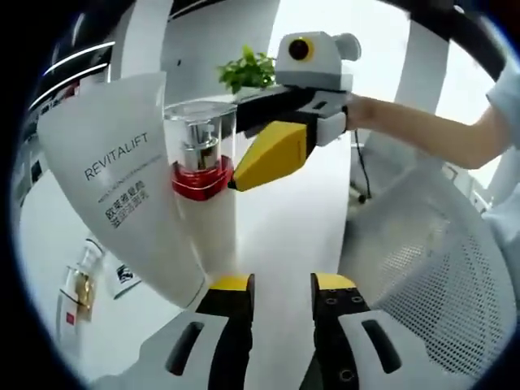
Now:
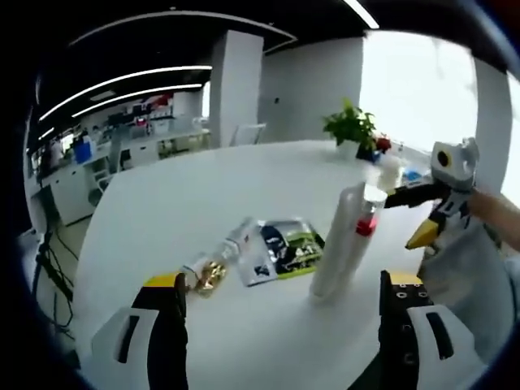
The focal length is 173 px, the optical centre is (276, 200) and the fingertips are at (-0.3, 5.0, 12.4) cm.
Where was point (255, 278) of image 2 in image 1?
[120, 285]
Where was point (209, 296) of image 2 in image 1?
[90, 318]
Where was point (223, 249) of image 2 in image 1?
[84, 255]
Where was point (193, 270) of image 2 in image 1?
[66, 292]
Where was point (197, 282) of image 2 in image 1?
[76, 306]
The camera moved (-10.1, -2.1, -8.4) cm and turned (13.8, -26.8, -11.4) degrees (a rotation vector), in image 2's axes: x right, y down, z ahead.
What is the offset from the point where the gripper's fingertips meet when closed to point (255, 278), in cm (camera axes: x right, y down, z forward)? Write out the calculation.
Same point in image 1: (120, 285)
Lens distortion: too large to triangulate
Estimated depth ≈ 25.5 cm
Right of the camera ≈ -3.4 cm
Down from the camera ≈ 12.5 cm
Offset = (right, down, depth) - fingertips = (-3.4, 12.5, 25.5) - (-0.3, 5.0, 12.4) = (-3.1, 7.5, 13.1) cm
Would closing now pinch that exact spot? no
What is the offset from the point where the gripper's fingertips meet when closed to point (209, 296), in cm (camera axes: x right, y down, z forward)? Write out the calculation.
Same point in image 1: (90, 318)
Lens distortion: too large to triangulate
Estimated depth ≈ 21.6 cm
Right of the camera ≈ -10.2 cm
Down from the camera ≈ 14.4 cm
Offset = (right, down, depth) - fingertips = (-10.2, 14.4, 21.6) - (-0.3, 5.0, 12.4) = (-9.9, 9.4, 9.2) cm
Would closing now pinch that exact spot? no
